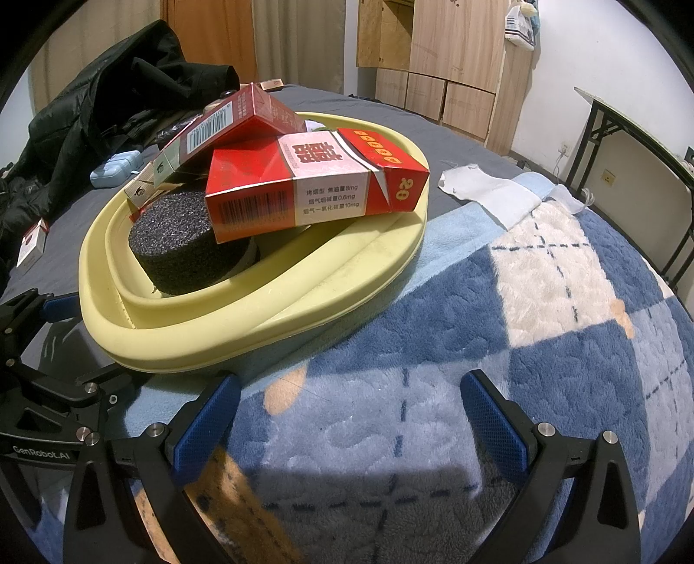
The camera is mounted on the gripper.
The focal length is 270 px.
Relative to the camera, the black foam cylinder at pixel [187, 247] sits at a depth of 9.7 cm.
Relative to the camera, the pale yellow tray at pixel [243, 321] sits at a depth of 8.7 cm.
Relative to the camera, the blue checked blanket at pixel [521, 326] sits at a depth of 12.3 cm.
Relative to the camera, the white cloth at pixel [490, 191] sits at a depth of 20.1 cm.
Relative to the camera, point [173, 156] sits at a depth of 11.8 cm.
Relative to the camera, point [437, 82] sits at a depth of 142.8 cm.
